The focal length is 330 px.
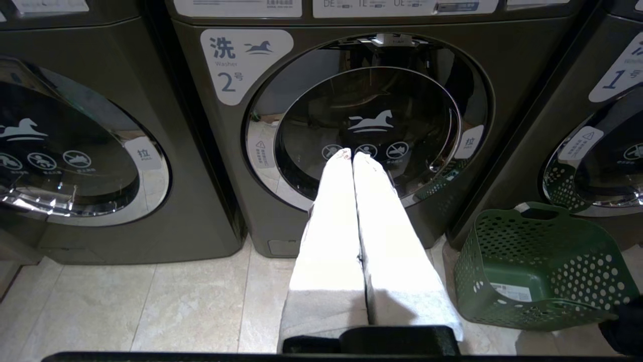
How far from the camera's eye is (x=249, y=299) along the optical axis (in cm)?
111.6

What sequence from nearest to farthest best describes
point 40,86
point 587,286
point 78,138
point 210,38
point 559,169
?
point 210,38
point 40,86
point 78,138
point 559,169
point 587,286

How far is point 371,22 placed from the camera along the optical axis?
50.7cm

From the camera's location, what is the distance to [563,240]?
3.310 ft

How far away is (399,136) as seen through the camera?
73.4cm

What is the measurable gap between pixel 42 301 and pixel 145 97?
3.147 ft

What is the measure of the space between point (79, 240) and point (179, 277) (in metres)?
0.327

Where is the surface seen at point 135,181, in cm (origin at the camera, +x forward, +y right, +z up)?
(80.6, -45.8, 0.9)

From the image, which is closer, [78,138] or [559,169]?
[78,138]

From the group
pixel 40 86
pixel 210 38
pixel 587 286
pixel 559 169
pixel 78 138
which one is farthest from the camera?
pixel 587 286

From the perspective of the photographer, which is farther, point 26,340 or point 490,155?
point 26,340

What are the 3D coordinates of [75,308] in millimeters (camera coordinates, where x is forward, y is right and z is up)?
(1092, -824, -411)

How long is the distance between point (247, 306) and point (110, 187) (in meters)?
0.561

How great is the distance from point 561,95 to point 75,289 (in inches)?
59.49

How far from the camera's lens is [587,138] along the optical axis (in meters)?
0.717

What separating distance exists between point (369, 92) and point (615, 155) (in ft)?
2.031

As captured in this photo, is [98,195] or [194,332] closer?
[98,195]

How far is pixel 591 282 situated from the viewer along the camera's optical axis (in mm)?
947

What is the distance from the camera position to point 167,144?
724 mm

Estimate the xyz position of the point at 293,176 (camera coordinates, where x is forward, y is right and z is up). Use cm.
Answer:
(81.0, -7.2, 2.2)

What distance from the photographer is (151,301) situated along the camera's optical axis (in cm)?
110.9

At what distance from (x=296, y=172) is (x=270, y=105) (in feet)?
0.700

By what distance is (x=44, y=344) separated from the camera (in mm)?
1028
